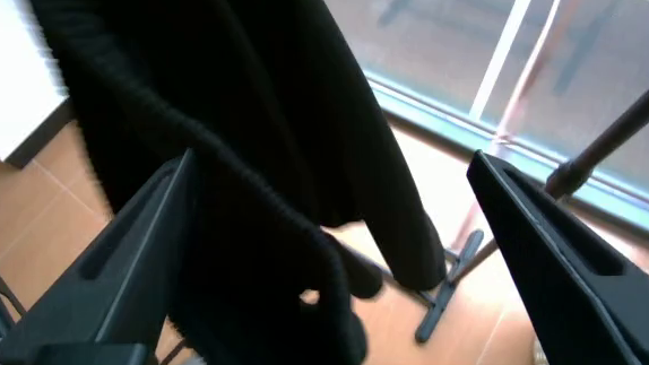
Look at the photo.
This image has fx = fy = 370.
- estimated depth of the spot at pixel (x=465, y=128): 131.4 cm
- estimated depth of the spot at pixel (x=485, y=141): 128.3 cm
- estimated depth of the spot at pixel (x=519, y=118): 118.5 cm
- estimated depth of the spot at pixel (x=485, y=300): 112.6 cm
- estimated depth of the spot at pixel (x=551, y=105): 107.1 cm
